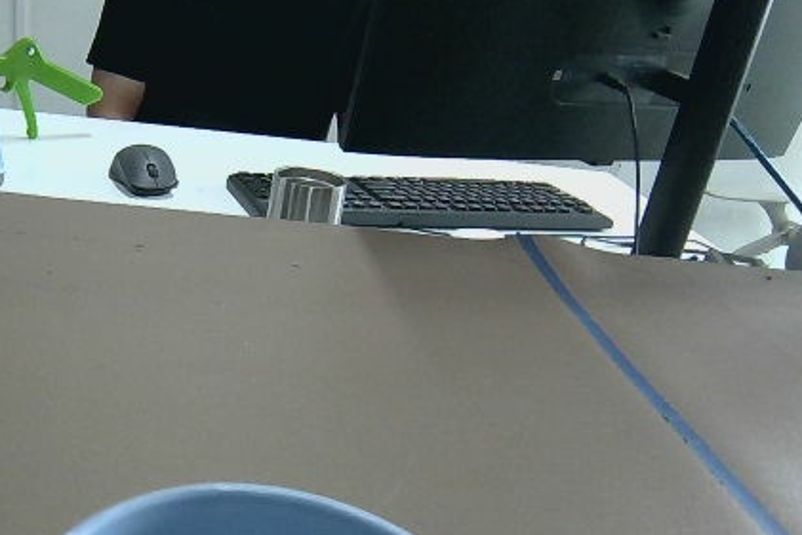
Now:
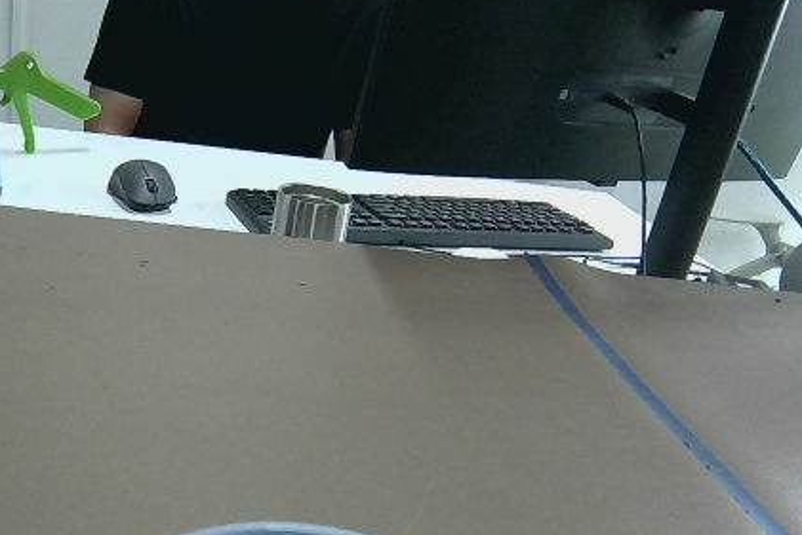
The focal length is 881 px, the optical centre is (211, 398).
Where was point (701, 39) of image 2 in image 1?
[695, 18]
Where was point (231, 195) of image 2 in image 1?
[232, 178]
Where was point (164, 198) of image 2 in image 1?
[165, 183]
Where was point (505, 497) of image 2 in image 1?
[484, 470]
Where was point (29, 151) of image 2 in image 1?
[32, 137]
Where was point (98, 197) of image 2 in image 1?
[99, 182]
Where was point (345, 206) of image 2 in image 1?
[340, 189]
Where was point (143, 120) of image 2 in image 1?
[145, 105]
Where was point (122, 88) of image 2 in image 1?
[125, 72]
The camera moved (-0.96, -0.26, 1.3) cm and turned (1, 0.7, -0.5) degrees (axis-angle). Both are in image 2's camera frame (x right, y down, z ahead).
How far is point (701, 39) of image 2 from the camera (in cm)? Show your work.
Same point in image 1: (695, 18)
Lens distortion: small
Corrected for the turn = (695, 18) rotated by (-1, -0.7, 0.5) degrees = (681, 43)
Shift in x = 681 - 701 = -20 px
Pixels from centre = 681 - 211 = 470 px
Depth = (focal length * move right - pixels from centre * move ahead) / shift = (881 * (-0.96) - 470 * 1.3) / (-20) = (-845.76 - 611) / (-20) = -1456.76 / (-20) = 72.8 cm
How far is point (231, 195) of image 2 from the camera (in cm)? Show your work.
Same point in image 1: (232, 178)
Lens distortion: small
Corrected for the turn = (232, 178) rotated by (-1, -0.7, 0.5) degrees = (223, 194)
Shift in x = 223 - 231 = -8 px, too small to triangulate
Depth ~ 102.5 cm
